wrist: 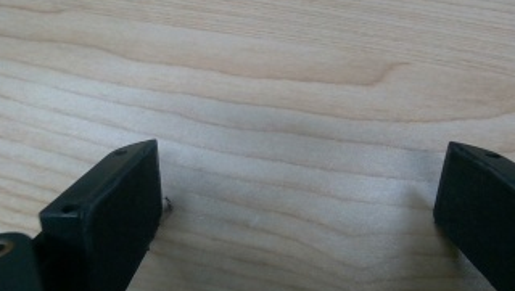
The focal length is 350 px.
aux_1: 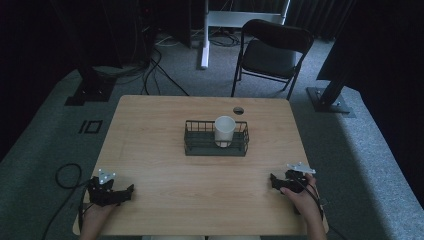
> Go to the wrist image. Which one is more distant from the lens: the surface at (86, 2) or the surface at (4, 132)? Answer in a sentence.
It would be the surface at (86, 2).
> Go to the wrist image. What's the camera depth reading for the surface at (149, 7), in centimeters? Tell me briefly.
Roughly 14.3 cm from the viewpoint.
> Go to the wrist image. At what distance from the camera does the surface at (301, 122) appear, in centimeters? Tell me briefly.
11.6 cm, roughly.
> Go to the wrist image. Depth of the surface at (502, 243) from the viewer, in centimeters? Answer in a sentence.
That's 6.8 cm.
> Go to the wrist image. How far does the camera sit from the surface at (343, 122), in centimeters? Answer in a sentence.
I'd say 11.6 cm.
